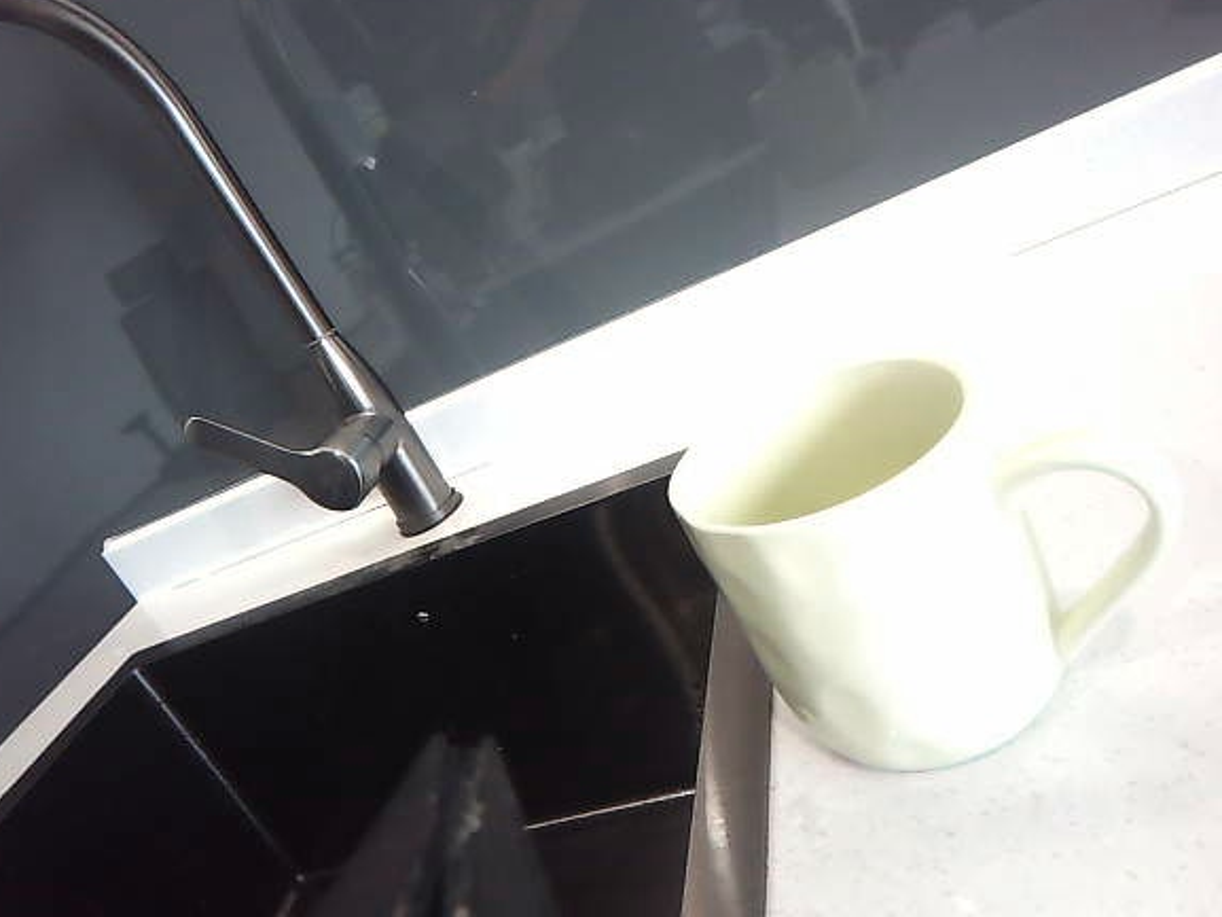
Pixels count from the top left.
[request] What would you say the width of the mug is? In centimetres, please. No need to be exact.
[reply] Approx. 11 cm
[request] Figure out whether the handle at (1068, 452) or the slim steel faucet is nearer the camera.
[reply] The handle
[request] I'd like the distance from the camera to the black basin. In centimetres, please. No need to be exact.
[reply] Approx. 68 cm
